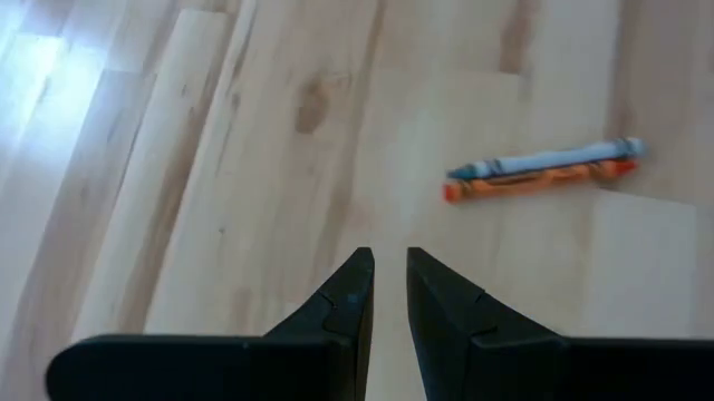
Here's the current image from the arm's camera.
- Which gripper-frame move puts the fingers right at the crayon seen at (x=604, y=170)? Report lengths in m.
- right 0.11 metres; up 0.01 metres; forward 0.07 metres
